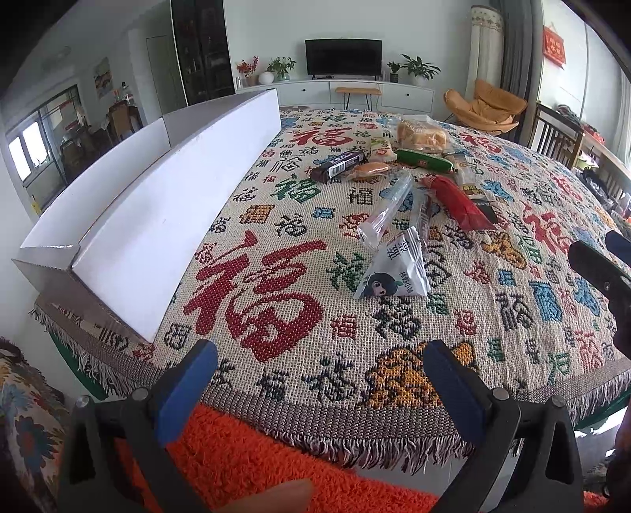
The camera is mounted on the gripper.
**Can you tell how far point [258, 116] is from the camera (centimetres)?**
The camera is 32.9 cm from point [258, 116].

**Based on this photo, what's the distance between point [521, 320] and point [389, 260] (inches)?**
Somewhere around 5.4 in.

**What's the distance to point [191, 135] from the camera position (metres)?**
It's roughly 0.195 m from the lens.

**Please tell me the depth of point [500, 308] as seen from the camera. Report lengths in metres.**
That's 0.166 m.

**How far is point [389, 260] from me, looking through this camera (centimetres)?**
It's 16.4 cm away.

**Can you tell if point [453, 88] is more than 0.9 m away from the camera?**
Yes.

